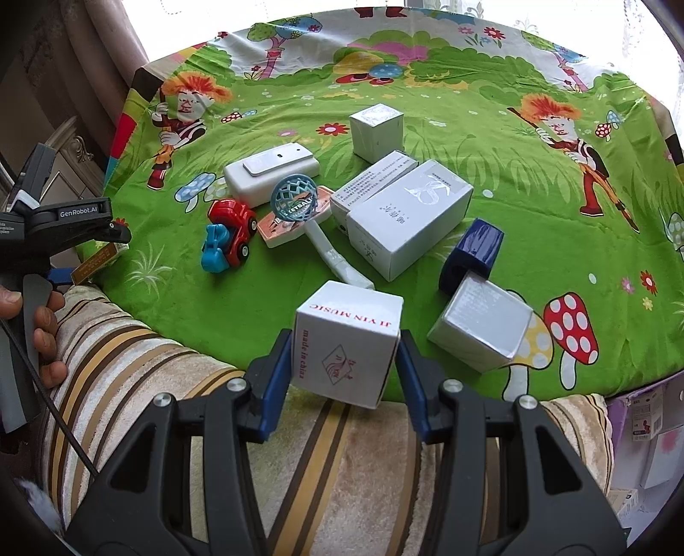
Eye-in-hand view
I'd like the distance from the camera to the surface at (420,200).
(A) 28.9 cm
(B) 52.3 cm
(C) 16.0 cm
C
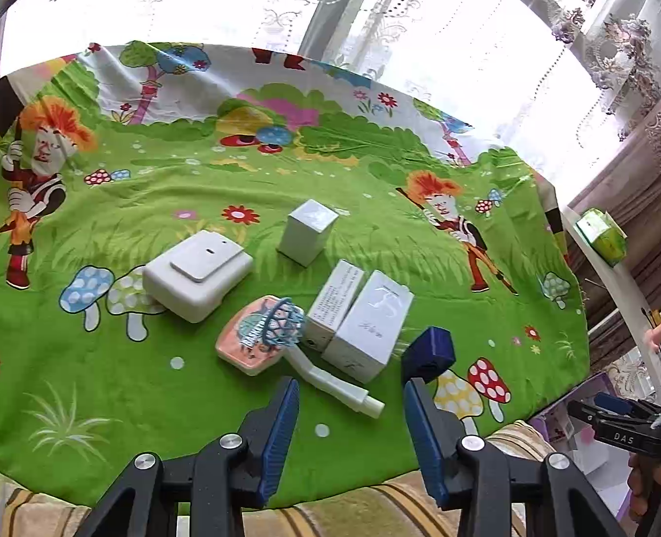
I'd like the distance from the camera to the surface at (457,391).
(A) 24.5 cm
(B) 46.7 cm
A
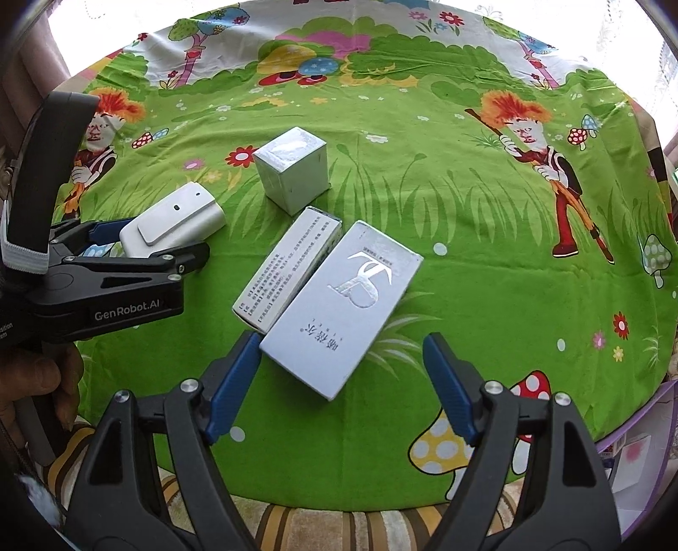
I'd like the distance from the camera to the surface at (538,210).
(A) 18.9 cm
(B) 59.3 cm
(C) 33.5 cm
A
